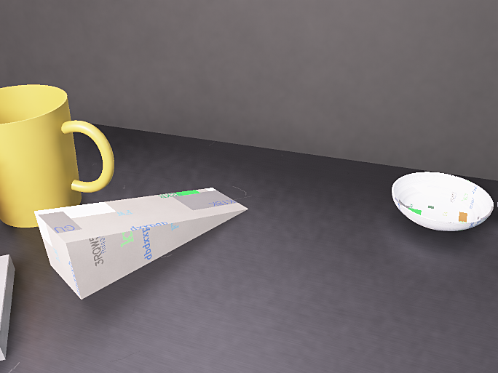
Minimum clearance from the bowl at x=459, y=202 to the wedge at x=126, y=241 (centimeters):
13.1 centimeters
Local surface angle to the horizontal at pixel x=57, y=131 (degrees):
86°
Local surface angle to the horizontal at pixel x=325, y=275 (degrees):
0°
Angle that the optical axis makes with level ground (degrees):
32°
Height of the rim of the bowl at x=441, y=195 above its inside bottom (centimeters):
1.7 centimeters
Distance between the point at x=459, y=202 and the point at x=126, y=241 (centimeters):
30.4 centimeters
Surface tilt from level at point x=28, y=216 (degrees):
85°
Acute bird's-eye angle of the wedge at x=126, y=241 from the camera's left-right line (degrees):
44°
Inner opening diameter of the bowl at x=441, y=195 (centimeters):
8.1 centimeters
